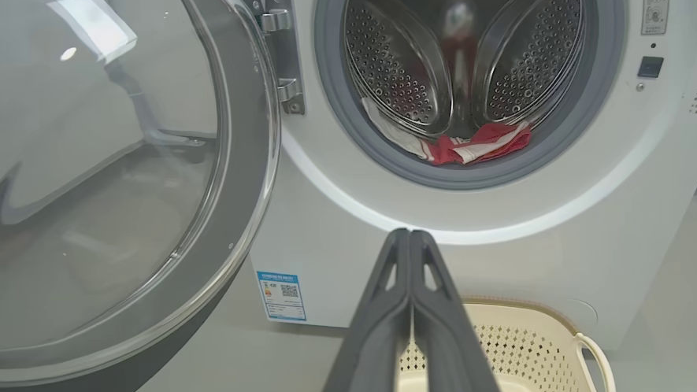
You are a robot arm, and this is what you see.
Between the point at x=462, y=174 and the point at x=665, y=273, how much farther out is the latter?
Around 24.1 centimeters.
is the point at x=365, y=253 behind the point at x=576, y=61 depth-wise
Return a boolean.
True
Could you estimate how far the point at x=469, y=203 is from the camera?
Around 46.5 centimeters.
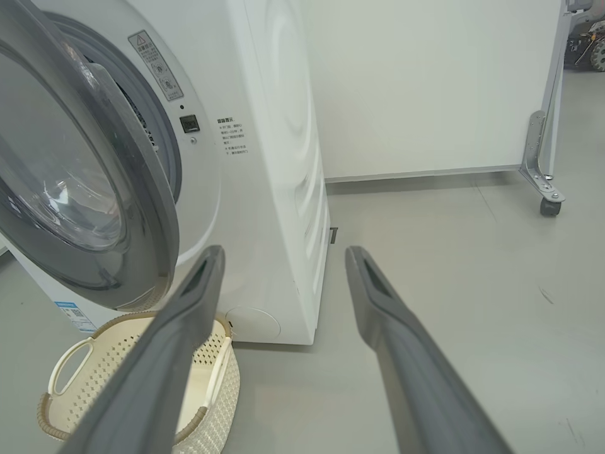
Between the point at x=103, y=227 and the point at x=458, y=339, how much farther out is the latter?
Around 10.1 centimeters.
is the point at x=251, y=416 behind the point at x=496, y=168 depth-wise
Return a boolean.
False
Could you estimate how far the point at x=554, y=101 is from the camera?
Around 79.2 centimeters.
